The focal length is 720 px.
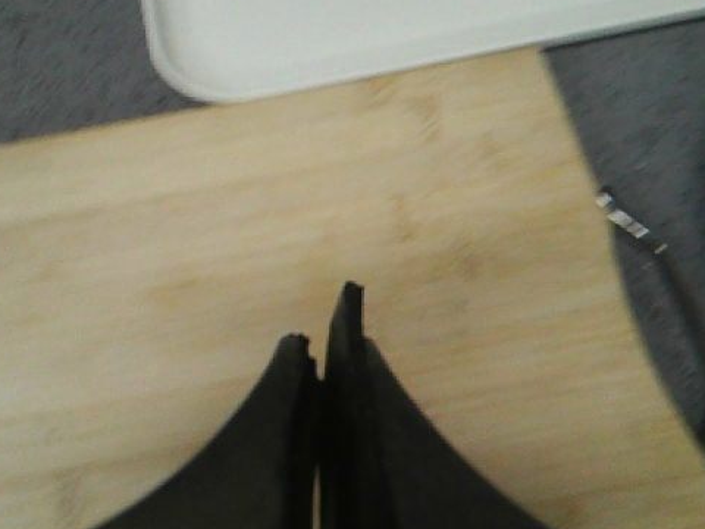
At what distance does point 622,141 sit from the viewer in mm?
282

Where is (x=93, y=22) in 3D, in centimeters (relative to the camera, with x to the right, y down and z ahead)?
(-11.3, -10.5, 30.7)

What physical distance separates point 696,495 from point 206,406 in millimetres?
156

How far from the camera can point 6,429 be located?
0.241 m

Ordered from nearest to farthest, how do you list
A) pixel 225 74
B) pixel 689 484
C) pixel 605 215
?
pixel 689 484
pixel 605 215
pixel 225 74

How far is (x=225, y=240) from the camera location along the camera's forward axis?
0.847 feet

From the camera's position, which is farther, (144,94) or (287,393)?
(144,94)

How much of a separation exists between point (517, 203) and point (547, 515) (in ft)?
0.338

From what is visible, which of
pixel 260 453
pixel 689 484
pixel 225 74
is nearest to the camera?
pixel 260 453

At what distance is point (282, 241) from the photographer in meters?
0.257

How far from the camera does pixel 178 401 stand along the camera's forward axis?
0.242 meters

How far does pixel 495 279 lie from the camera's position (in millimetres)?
251

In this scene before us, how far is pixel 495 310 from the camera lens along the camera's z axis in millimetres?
248

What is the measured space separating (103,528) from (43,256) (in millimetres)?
213

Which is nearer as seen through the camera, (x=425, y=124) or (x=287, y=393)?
(x=287, y=393)

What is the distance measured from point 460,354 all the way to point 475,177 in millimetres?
65

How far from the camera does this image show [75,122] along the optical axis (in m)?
0.291

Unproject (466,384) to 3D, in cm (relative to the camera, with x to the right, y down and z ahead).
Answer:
(3.7, 3.9, 24.0)

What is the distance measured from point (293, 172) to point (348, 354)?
0.532ft

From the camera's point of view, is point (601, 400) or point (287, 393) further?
point (601, 400)

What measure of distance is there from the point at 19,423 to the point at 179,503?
0.197 metres

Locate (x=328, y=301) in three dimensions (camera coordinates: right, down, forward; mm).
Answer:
(-8, 13, 250)

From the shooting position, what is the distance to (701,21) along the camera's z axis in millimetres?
296
